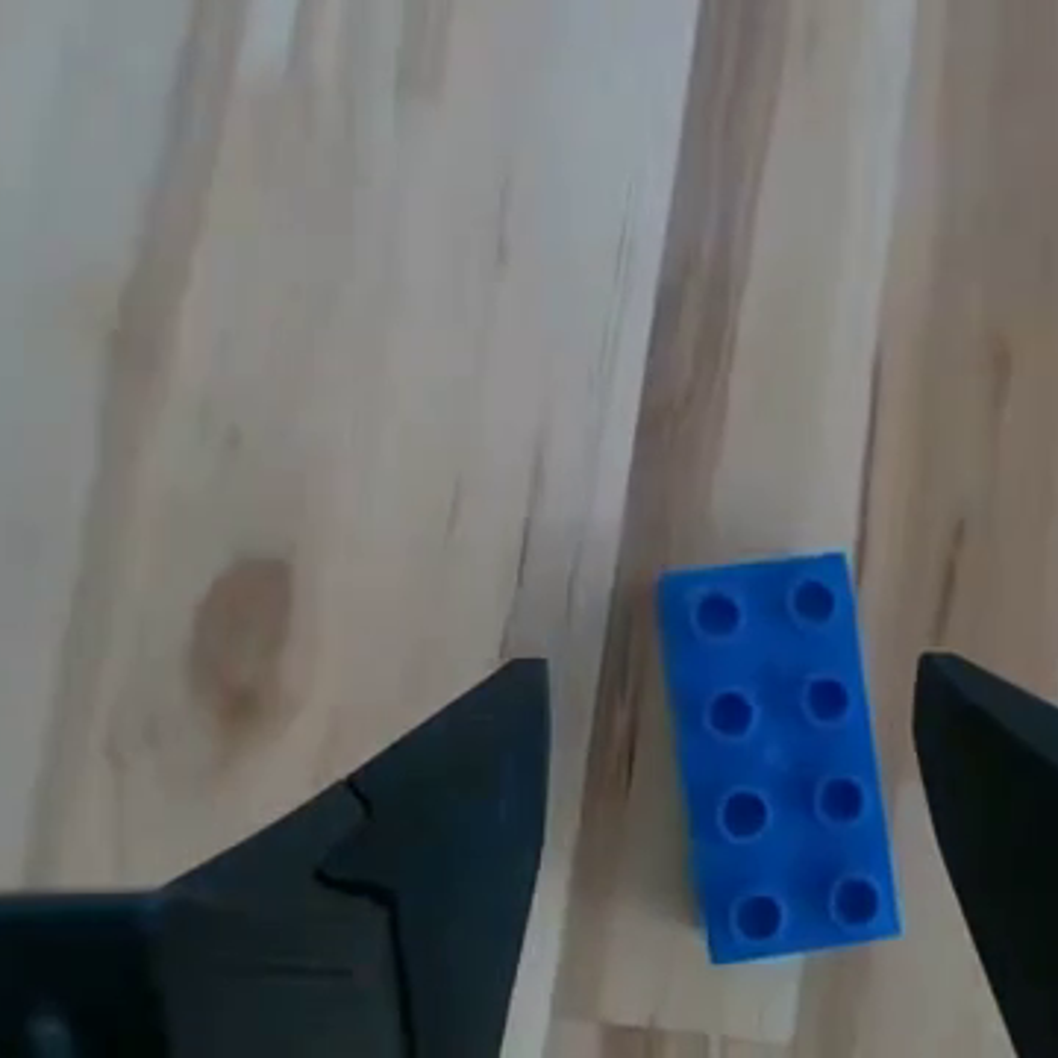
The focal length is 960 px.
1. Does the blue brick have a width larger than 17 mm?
yep
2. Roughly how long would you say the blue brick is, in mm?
approximately 65 mm
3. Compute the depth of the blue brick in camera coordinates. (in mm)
approximately 159 mm
